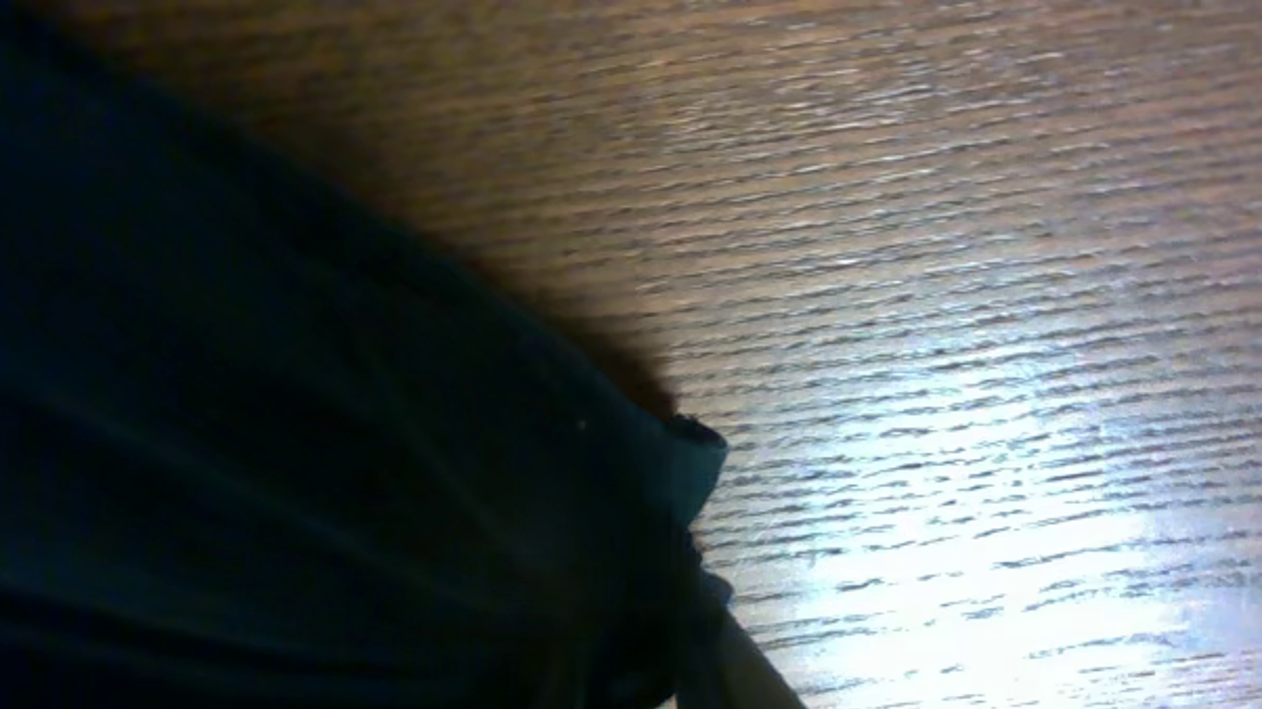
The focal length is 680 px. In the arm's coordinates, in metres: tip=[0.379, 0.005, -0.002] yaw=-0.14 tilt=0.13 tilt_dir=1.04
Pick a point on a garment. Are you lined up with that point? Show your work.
Garment: pixel (330, 504)
Going straight down, the gripper lands at: (627, 620)
Error right in the image ≈ -0.040 m
Error up in the image ≈ 0.018 m
Image right, in the arm's axes = (cos(yaw), sin(yaw)) = (cos(-0.14), sin(-0.14)) = (0.990, -0.140)
Image up, in the arm's axes = (-sin(yaw), cos(yaw)) = (0.140, 0.990)
Move = error right × image right + error up × image up = -0.040 × (0.990, -0.140) + 0.018 × (0.140, 0.990) = (-0.037, 0.023) m
Target = tip + move = (0.379, 0.005) + (-0.037, 0.023) = (0.342, 0.028) m
Length of the move = √((-0.037)² + 0.023²) = 0.044 m
Lined up (within 0.02 m)? 0.044 ≥ 0.02, so no
